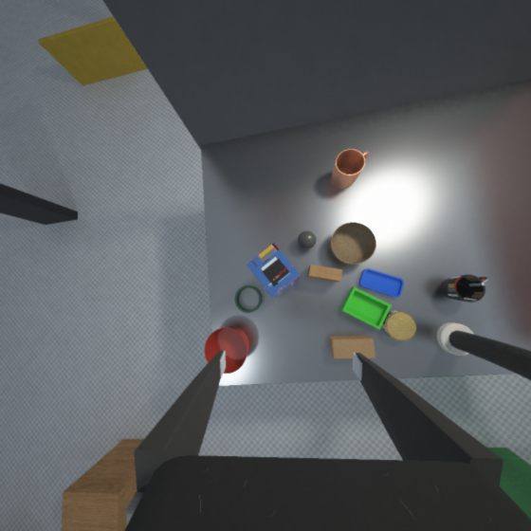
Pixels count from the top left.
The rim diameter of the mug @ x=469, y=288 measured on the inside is 6.7 centimeters.
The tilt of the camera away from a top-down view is 11°.
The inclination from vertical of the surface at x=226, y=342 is 90°.
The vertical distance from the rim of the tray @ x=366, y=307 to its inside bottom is 1.8 centimeters.
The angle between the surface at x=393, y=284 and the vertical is 89°.
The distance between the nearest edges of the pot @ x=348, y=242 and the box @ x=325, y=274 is 2.7 centimeters.
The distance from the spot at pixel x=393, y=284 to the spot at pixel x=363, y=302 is 10.9 centimeters.
